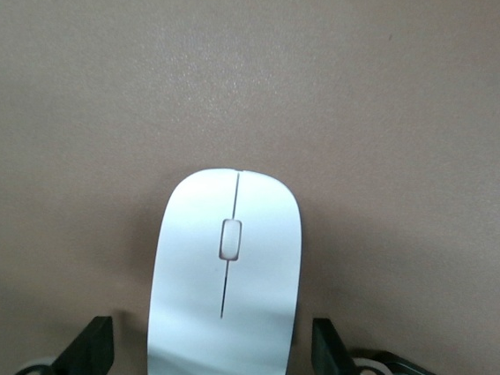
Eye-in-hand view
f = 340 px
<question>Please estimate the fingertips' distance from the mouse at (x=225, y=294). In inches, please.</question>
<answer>1.5 inches.</answer>
